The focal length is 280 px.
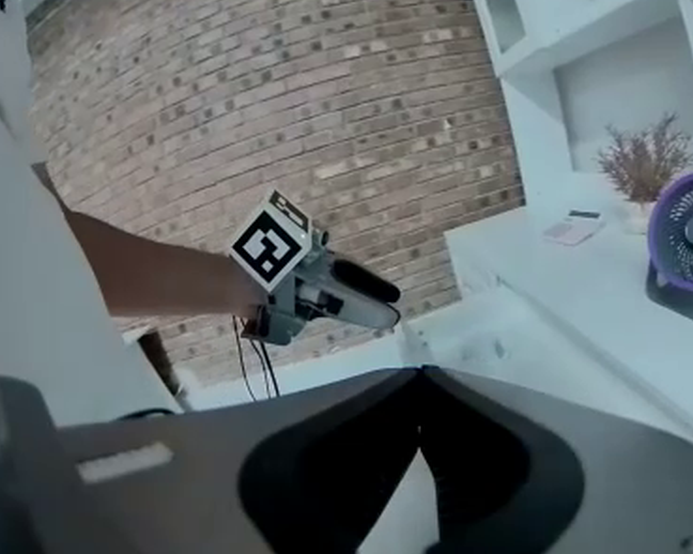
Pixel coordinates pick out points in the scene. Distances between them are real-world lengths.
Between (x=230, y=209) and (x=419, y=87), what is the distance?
863mm

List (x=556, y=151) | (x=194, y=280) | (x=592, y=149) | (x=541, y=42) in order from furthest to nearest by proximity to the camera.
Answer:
(x=556, y=151) > (x=592, y=149) > (x=541, y=42) > (x=194, y=280)

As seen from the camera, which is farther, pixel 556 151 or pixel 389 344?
pixel 389 344

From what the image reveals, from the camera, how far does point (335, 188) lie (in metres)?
1.048

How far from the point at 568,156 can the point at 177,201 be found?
1.555m

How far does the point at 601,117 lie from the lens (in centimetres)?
59.8

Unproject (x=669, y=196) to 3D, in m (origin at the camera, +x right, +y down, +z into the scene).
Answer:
(0.407, -0.091, 0.203)

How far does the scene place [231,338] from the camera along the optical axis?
1269 mm

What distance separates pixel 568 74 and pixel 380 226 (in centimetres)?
94.5

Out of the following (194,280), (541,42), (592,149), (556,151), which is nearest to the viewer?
(194,280)

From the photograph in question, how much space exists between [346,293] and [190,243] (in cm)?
105.2

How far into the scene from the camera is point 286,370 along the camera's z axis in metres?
1.311

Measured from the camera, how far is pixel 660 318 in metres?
0.239

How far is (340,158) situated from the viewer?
1.008m

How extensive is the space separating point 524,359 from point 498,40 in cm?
99.5

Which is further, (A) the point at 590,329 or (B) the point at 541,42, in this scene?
(B) the point at 541,42

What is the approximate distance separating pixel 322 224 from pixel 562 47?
1007mm

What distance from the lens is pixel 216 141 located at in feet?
3.288

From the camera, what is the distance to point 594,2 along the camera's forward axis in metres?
0.381

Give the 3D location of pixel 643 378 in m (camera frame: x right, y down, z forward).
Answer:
(0.319, 0.134, 0.206)

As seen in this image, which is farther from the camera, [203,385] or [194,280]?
[203,385]

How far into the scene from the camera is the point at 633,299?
0.295 meters

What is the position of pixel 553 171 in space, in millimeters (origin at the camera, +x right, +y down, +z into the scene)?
(767, -389, 828)
